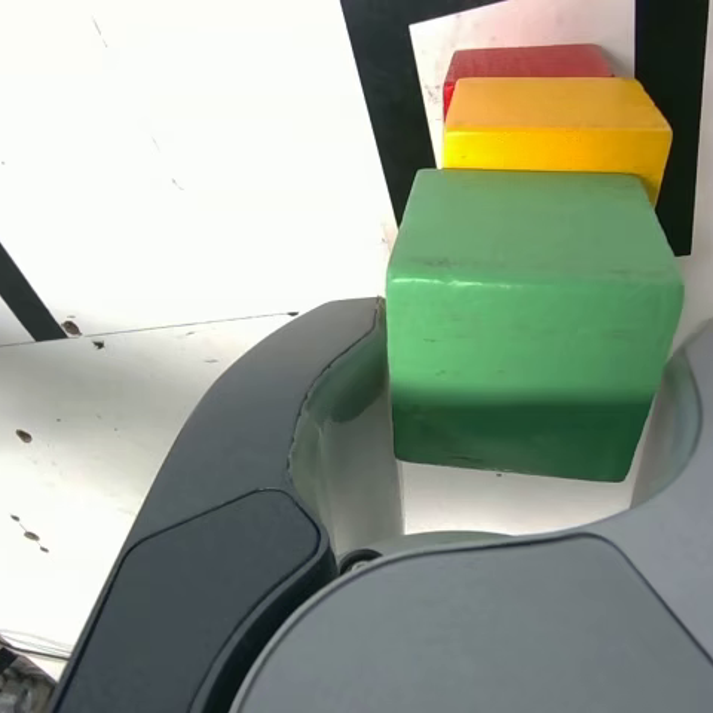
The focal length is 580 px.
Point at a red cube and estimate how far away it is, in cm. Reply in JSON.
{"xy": [560, 60], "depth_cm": 15.2}
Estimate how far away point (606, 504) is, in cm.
28.2
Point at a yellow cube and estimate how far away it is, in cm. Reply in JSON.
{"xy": [590, 125], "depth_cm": 10.2}
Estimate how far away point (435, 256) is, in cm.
8.6
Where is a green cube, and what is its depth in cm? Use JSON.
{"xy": [534, 282], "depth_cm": 8.1}
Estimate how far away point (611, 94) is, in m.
0.115
